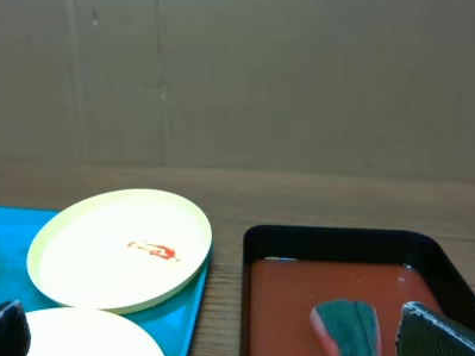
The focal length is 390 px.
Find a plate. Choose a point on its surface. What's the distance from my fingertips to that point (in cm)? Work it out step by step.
Where the fingertips would meet: pixel (210, 322), depth ≈ 9.5 cm
Plate: pixel (120, 249), depth ≈ 41.3 cm
Forward = object depth − fingertip depth = 41.3 − 9.5 = 31.8 cm
Right of the fingertips ≈ -9.6 cm
Down from the fingertips ≈ 3.9 cm
Total distance = √(forward² + right² + down²) = √(31.8² + (-9.6)² + 3.9²) = 33.4 cm
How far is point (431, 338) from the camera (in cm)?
8.0
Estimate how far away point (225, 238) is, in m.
0.45
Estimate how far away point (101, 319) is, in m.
0.31
